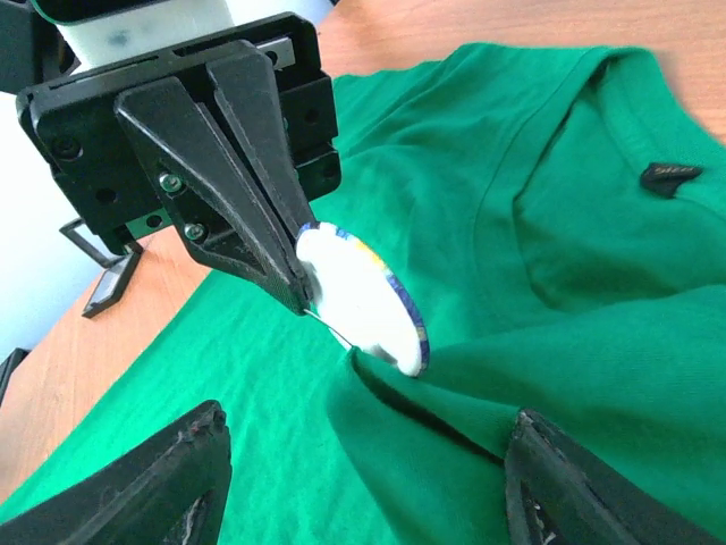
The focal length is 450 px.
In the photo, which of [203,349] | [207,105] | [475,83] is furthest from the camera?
[203,349]

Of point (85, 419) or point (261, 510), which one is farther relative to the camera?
point (85, 419)

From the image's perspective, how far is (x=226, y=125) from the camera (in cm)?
12.7

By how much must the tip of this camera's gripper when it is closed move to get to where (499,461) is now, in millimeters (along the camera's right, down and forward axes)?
(29, 10, 2)

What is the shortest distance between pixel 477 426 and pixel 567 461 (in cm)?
2.7

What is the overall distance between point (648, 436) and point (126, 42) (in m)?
0.19

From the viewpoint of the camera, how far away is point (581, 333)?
0.13 m

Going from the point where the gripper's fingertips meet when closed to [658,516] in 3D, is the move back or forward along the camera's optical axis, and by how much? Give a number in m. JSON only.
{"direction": "back", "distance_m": 0.041}

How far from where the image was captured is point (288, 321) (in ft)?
0.84

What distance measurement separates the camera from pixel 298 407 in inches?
8.37

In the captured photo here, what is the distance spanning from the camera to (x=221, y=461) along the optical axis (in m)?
0.09

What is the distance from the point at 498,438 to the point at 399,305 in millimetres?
36

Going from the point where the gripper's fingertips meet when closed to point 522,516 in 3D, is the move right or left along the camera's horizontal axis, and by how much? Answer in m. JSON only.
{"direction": "right", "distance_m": 0.030}

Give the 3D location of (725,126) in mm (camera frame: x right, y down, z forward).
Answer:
(131, -52, 159)

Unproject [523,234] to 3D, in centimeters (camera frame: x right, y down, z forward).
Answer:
(6.7, -1.5, 18.4)

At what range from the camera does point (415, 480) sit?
0.328 feet

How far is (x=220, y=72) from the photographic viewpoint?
13.2cm

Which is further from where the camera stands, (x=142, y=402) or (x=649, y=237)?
(x=142, y=402)

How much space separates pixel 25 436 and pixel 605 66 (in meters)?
0.56

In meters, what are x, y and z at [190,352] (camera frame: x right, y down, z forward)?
(-0.121, 0.058, 0.311)

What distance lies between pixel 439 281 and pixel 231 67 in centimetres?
11.8

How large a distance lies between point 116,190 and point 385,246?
13.2 centimetres

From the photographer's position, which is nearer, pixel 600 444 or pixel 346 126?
pixel 600 444

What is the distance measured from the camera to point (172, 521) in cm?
7.3

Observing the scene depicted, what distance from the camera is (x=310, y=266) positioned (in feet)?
0.35

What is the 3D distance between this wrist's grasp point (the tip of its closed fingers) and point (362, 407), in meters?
0.01

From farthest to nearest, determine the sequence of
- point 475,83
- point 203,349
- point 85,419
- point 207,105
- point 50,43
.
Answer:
point 85,419 > point 203,349 > point 475,83 > point 50,43 > point 207,105
